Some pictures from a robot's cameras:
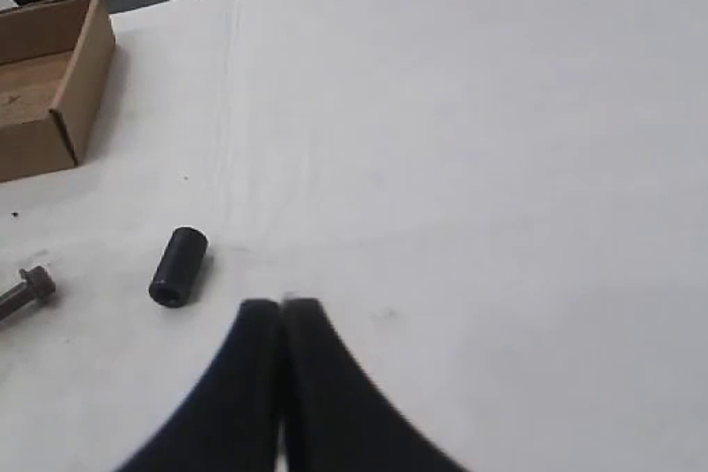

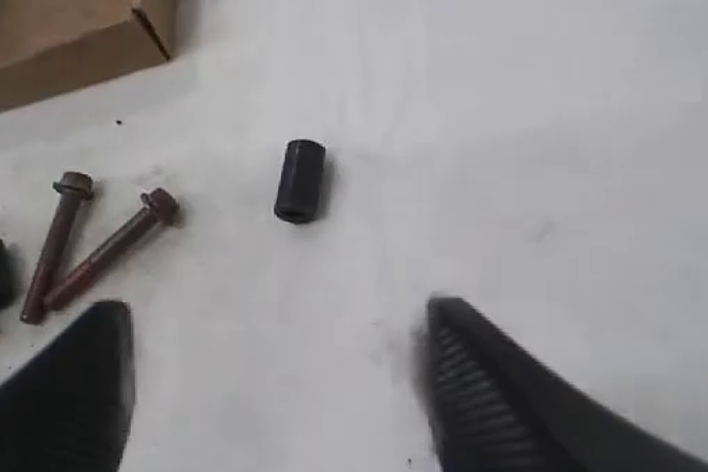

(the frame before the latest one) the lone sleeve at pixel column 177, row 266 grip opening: 0.02 meters.
